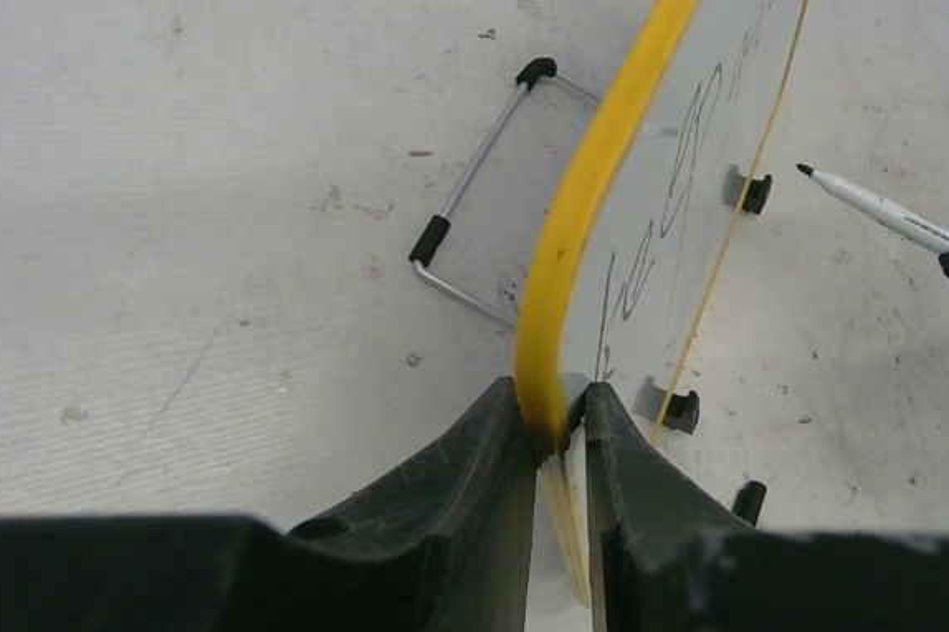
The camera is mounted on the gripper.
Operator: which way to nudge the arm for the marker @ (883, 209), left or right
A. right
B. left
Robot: A
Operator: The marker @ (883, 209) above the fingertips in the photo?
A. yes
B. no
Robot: A
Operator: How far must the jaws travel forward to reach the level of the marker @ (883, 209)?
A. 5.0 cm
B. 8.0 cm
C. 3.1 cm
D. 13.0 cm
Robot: D
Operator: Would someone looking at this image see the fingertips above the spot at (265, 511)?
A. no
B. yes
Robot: B
